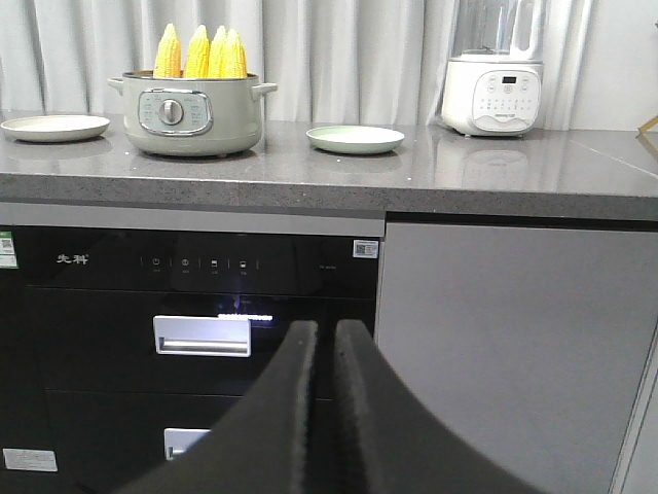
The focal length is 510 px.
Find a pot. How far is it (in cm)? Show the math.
Location: (175, 117)
Opposite edges: (123, 112), (261, 116)
Apparent span = √((261 - 123)² + (116 - 112)²) = 138 px
Real span ≈ 23.3 cm
Depth = focal length × real span / apparent span = 510 × 23.3 / 138 = 86.1 cm
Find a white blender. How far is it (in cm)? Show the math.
Location: (491, 93)
Opposite edges: (447, 64), (541, 70)
Apparent span = √((541 - 447)² + (70 - 64)²) = 94 px
Real span ≈ 20.3 cm
Depth = focal length × real span / apparent span = 510 × 20.3 / 94 = 110.1 cm
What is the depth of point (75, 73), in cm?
135.1
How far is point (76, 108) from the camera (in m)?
1.384
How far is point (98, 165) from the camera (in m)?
0.833
